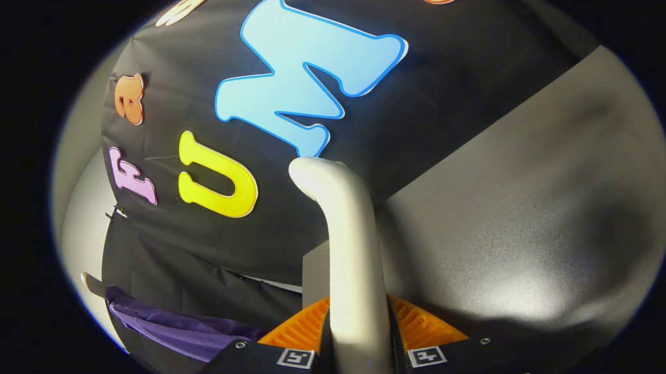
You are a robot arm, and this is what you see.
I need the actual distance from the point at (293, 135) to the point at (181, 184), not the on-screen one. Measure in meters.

0.490 m

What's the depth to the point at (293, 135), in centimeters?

44.0 cm

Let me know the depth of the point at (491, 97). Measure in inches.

11.5 in

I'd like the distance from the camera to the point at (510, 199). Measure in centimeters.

9.9 cm

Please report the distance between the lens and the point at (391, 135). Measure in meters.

0.404 m

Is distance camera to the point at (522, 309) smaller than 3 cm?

nope

